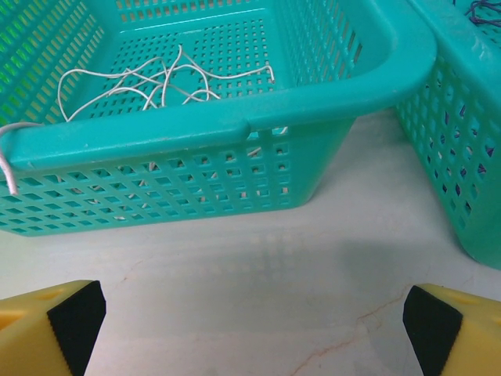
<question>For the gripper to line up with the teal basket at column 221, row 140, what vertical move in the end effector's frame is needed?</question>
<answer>Up by 4.5 centimetres</answer>
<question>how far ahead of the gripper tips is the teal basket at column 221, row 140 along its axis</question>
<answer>Approximately 1.5 centimetres</answer>
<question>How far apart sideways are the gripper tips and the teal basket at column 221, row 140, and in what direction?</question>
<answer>Left by 0.9 centimetres</answer>
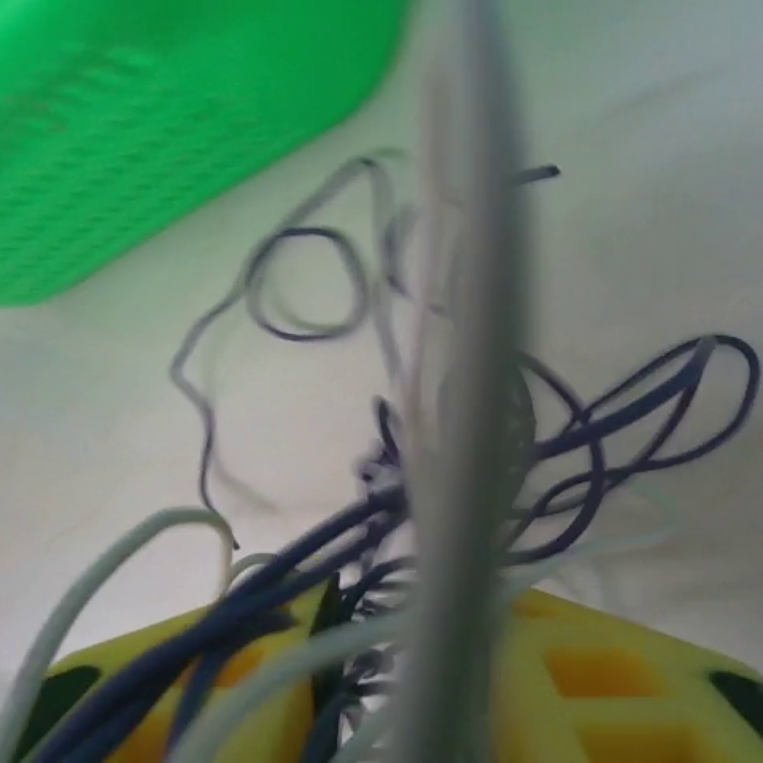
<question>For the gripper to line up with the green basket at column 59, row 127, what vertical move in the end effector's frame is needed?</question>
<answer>Up by 6.1 centimetres</answer>
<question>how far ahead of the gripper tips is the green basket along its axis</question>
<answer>Approximately 7.1 centimetres</answer>
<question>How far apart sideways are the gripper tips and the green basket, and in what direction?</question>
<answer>Left by 7.2 centimetres</answer>
